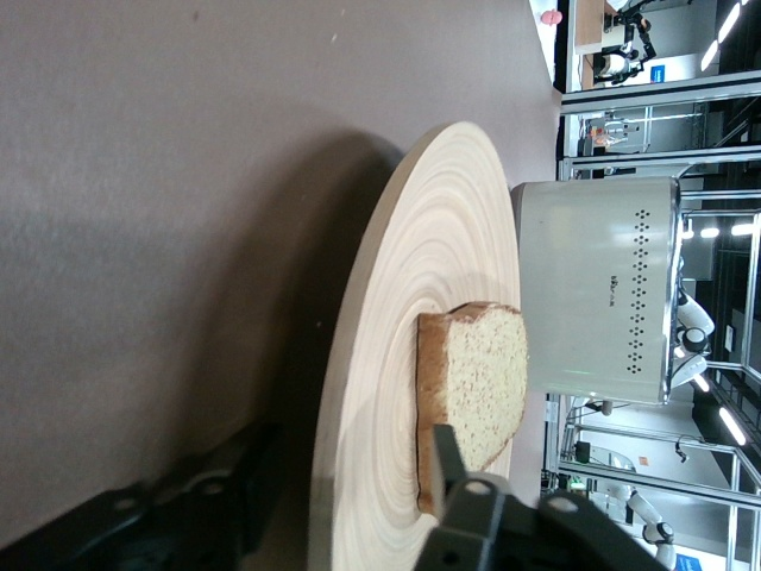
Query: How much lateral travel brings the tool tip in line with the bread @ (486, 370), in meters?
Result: It comes to 0.068 m to the right.
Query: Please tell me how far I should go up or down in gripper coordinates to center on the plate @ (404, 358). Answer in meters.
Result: Move 0.029 m up.
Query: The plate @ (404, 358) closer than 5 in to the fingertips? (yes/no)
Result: Yes
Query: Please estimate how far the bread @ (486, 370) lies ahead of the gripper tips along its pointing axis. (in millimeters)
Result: About 95 mm.
